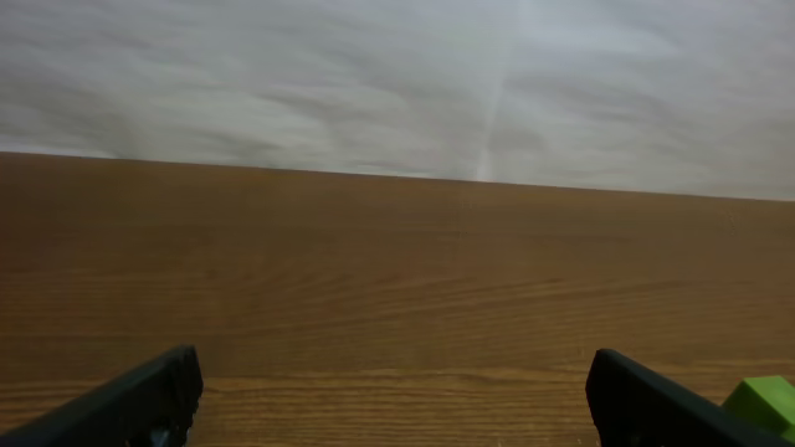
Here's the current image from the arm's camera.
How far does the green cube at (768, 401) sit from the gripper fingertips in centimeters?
23.3 centimetres
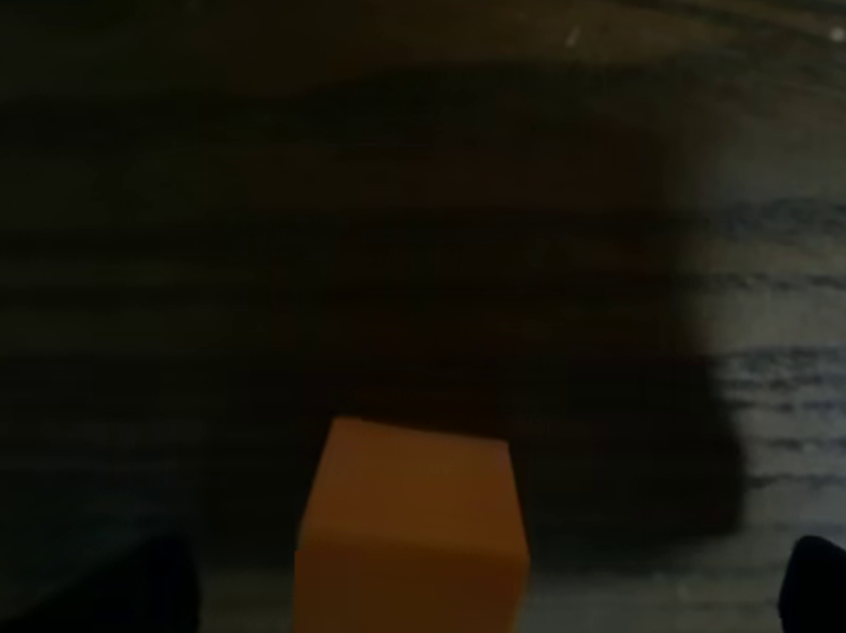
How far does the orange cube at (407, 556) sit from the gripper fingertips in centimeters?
2.3 centimetres
